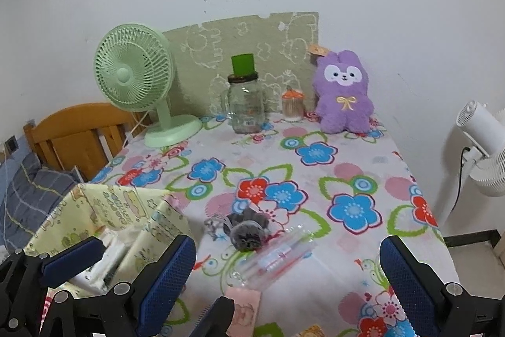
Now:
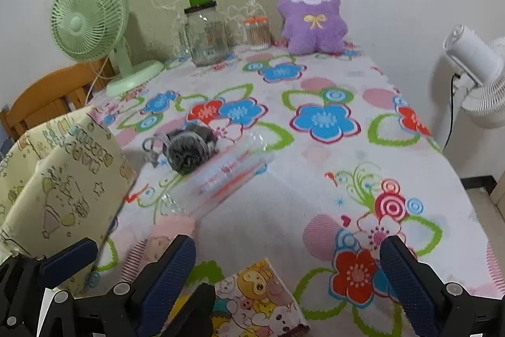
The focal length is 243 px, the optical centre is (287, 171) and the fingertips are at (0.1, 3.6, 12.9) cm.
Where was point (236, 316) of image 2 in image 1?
out of view
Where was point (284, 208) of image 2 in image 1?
[325, 287]
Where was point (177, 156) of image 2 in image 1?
[243, 240]
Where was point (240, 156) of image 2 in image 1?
[293, 244]
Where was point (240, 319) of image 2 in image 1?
out of view
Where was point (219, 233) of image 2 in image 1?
[279, 303]
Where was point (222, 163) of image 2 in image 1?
[280, 250]
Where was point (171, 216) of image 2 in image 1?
[238, 288]
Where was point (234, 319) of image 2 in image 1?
out of view
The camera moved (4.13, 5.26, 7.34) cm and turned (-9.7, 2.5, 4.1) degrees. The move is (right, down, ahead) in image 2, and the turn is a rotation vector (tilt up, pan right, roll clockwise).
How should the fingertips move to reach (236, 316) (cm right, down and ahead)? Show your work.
In image 1: out of view, so can't triangulate
Estimated depth ≈ 11.3 cm
Right of the camera ≈ -2.7 cm
Down from the camera ≈ 7.9 cm
Offset = (right, down, depth) - fingertips = (-2.7, 7.9, 11.3) - (0.1, 3.6, 12.9) = (-2.8, 4.3, -1.6) cm
Is that point where the fingertips would close? no
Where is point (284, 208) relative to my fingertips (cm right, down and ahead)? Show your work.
In image 1: (325, 287)
Lens distortion: too large to triangulate
Estimated depth ≈ 19.3 cm
Right of the camera = (x - centre x) × depth / focal length = (284 - 287) × 19.3 / 243 = -0.2 cm
Down from the camera = (y - centre y) × depth / focal length = (208 - 171) × 19.3 / 243 = 2.9 cm
Offset = (right, down, depth) - fingertips = (-0.2, 2.9, 19.3) - (0.1, 3.6, 12.9) = (-0.3, -0.7, 6.4) cm
Is that point where the fingertips would close? no
